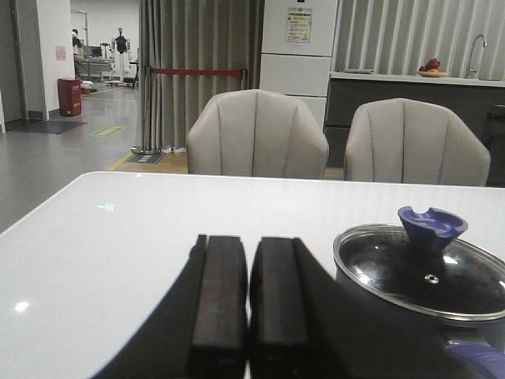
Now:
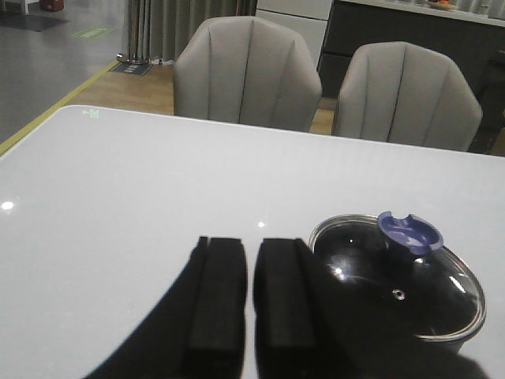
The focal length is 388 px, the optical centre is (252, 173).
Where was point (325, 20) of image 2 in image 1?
[324, 97]
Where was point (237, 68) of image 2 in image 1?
[245, 135]
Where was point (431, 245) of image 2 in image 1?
[456, 228]
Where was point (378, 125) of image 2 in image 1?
[389, 173]
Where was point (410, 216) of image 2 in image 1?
[431, 209]
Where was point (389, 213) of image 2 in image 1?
[409, 208]
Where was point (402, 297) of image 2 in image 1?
[435, 281]
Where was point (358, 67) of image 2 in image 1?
[360, 123]
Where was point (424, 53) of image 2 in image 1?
[422, 105]
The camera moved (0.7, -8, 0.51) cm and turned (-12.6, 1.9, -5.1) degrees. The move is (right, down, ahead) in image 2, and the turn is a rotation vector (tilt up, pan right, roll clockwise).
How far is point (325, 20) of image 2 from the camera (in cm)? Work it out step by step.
Same point in image 1: (324, 97)
Lens distortion: small
With the camera's turn undone = (324, 97) rotated by (12.6, -1.9, 5.1) degrees = (326, 11)
Disparity in y = 11 - 20 = -9 px, too small to triangulate
Estimated depth ≈ 270.3 cm
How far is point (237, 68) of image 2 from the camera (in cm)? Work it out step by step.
Same point in image 1: (245, 135)
Lens distortion: small
With the camera's turn undone = (245, 135) rotated by (12.6, -1.9, 5.1) degrees = (239, 44)
Disparity in y = 44 - 68 = -24 px
Pixels from centre = 44 - 173 = -129 px
Depth = (focal length * move down - pixels from centre * move ahead) / disparity = (388 * (-8) - (-129) * 0.51) / (-24) = (-3104 - (-65.79)) / (-24) = -3038.21 / (-24) = 126.6 cm
